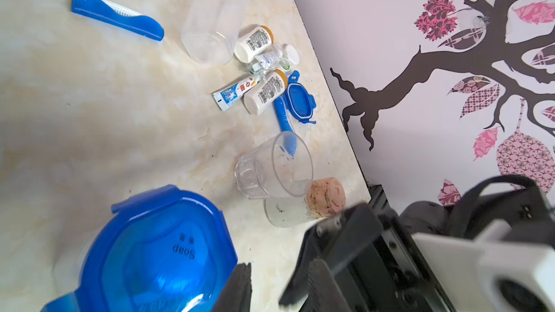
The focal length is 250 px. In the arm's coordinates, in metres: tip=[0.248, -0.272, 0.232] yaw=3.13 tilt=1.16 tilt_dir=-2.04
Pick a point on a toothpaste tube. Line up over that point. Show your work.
Toothpaste tube: at (228, 95)
Where the gripper would land: (182, 277)
Gap right in the picture ≈ 0.100 m
Gap up in the picture ≈ 0.241 m
Picture right, in the arm's axes = (cos(yaw), sin(yaw)) = (cos(3.13), sin(3.13)) = (-1.000, 0.012)
Picture up, in the arm's axes = (-sin(yaw), cos(yaw)) = (-0.012, -1.000)
Move = gap right × picture right + gap up × picture up = 0.100 × (-1.000, 0.012) + 0.241 × (-0.012, -1.000) = (-0.103, -0.240) m
Goal = tip + move = (0.248, -0.272) + (-0.103, -0.240) = (0.145, -0.512) m
Length of the move = √((-0.103)² + (-0.240)²) = 0.261 m
Lined up already (within 0.02 m)? 0.261 ≥ 0.02, so no
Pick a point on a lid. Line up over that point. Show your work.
Lid: at (160, 261)
Where the gripper would land: (182, 277)
Gap right in the picture ≈ -0.014 m
Gap up in the picture ≈ 0.008 m
Picture right, in the arm's axes = (cos(yaw), sin(yaw)) = (cos(3.13), sin(3.13)) = (-1.000, 0.012)
Picture up, in the arm's axes = (-sin(yaw), cos(yaw)) = (-0.012, -1.000)
Move = gap right × picture right + gap up × picture up = -0.014 × (-1.000, 0.012) + 0.008 × (-0.012, -1.000) = (0.014, -0.008) m
Goal = tip + move = (0.248, -0.272) + (0.014, -0.008) = (0.262, -0.280) m
Length of the move = √(0.014² + (-0.008)²) = 0.016 m
Lined up already (within 0.02 m)? 0.016 < 0.02, so yes
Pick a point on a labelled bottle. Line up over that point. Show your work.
Labelled bottle: at (268, 89)
Where the gripper would land: (182, 277)
Gap right in the picture ≈ 0.172 m
Gap up in the picture ≈ 0.281 m
Picture right, in the arm's axes = (cos(yaw), sin(yaw)) = (cos(3.13), sin(3.13)) = (-1.000, 0.012)
Picture up, in the arm's axes = (-sin(yaw), cos(yaw)) = (-0.012, -1.000)
Move = gap right × picture right + gap up × picture up = 0.172 × (-1.000, 0.012) + 0.281 × (-0.012, -1.000) = (-0.175, -0.279) m
Goal = tip + move = (0.248, -0.272) + (-0.175, -0.279) = (0.073, -0.551) m
Length of the move = √((-0.175)² + (-0.279)²) = 0.329 m
Lined up already (within 0.02 m)? 0.329 ≥ 0.02, so no
